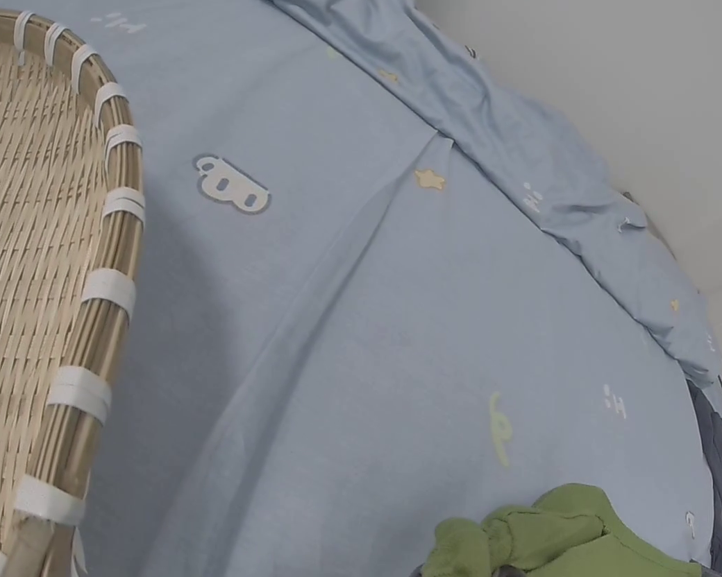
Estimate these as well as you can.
Relative to the camera, pixel (x=536, y=405) sits at a depth of 24.0 centimeters.
The camera sees pixel (x=700, y=259) at a depth of 112.1 centimeters.
From the viewpoint of this photo, pixel (x=415, y=208) is 30.4 centimeters away.
Pixel (x=585, y=239) has a depth from the camera of 44.7 centimeters.
When pixel (x=657, y=277) and pixel (x=650, y=170) are compared by distance to the camera, the closer is pixel (x=657, y=277).
Pixel (x=513, y=76) sits 121.8 centimeters from the camera.
